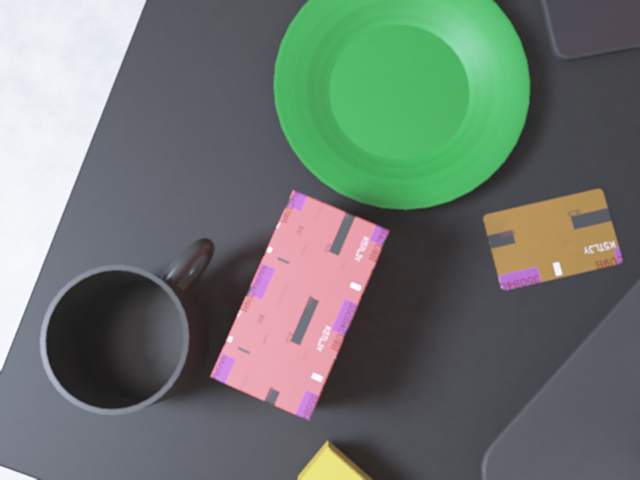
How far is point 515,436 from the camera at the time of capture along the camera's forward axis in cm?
49.7

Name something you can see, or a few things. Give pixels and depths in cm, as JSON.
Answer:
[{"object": "plate", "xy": [402, 96], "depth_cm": 53.5}, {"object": "card", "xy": [552, 239], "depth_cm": 52.3}]

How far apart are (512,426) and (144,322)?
255 mm

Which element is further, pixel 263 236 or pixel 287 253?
pixel 263 236

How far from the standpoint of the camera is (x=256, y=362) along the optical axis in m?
0.439

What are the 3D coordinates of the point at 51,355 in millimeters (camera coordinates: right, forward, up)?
(-158, 444, -68)

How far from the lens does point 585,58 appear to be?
54.0 cm

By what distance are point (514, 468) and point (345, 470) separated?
11.4 centimetres

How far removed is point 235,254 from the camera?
524mm

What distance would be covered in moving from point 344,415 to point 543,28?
309 millimetres

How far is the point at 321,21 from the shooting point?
53.1 cm

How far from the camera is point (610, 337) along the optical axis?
50.5cm

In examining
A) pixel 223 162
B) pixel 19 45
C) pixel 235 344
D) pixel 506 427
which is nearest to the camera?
pixel 235 344

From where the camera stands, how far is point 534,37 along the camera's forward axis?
544 mm

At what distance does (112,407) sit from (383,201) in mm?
216

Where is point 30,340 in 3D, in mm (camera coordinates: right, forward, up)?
(-198, 517, -69)

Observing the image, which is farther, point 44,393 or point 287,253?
point 44,393

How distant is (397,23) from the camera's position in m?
0.542
